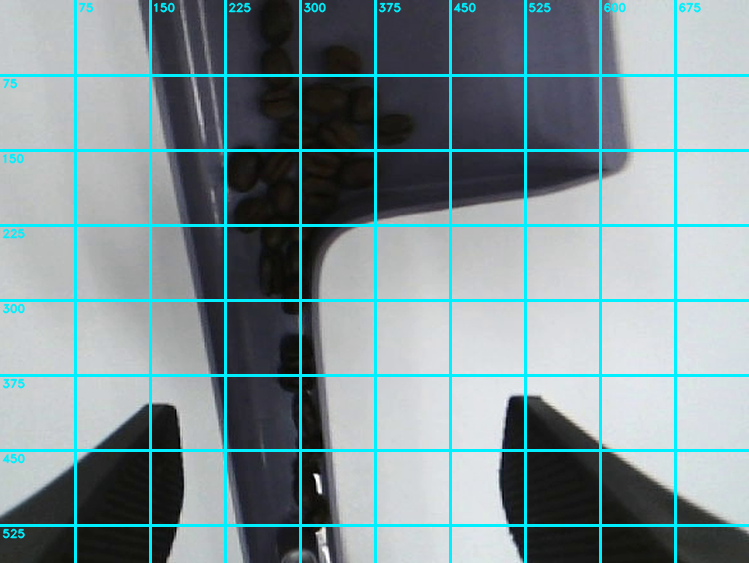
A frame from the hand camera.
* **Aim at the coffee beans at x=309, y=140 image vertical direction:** up
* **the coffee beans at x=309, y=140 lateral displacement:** 0.7 centimeters to the left
